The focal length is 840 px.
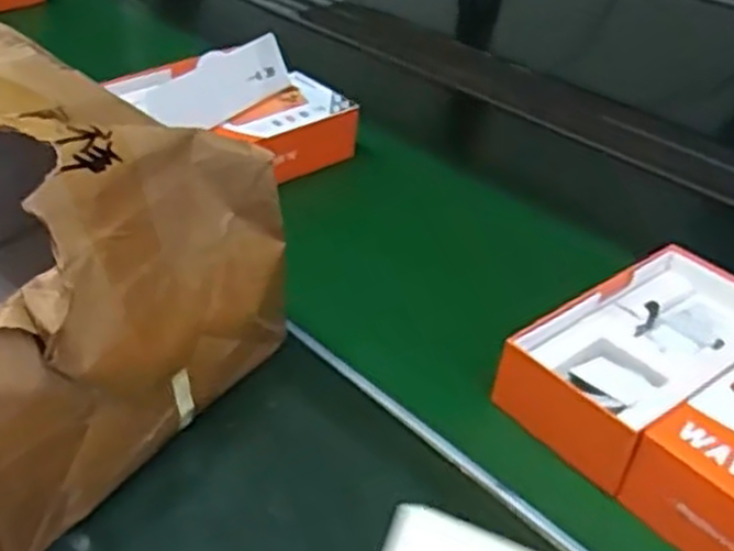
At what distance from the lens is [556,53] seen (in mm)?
1484

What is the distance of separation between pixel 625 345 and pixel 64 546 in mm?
368

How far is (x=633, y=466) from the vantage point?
1.716ft

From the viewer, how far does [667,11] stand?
1.356 metres

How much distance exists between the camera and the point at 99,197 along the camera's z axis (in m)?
0.430

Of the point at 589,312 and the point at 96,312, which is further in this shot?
the point at 589,312

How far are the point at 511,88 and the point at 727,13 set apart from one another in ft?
1.618

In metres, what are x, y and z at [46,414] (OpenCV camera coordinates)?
(-0.163, 0.070, 0.415)

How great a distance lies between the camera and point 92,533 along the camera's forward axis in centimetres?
48.7

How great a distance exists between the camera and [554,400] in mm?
552

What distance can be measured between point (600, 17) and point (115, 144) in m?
1.151

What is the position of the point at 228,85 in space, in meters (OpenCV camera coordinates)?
(-0.124, -0.170, 0.731)

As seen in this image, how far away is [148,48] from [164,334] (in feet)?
2.396

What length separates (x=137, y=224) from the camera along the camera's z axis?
45.2 centimetres

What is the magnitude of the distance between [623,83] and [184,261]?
1109 millimetres

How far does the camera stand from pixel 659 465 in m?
0.513

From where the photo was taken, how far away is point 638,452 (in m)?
0.517

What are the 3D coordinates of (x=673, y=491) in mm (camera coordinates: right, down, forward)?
(153, 109, 513)

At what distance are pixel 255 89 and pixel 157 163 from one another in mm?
313
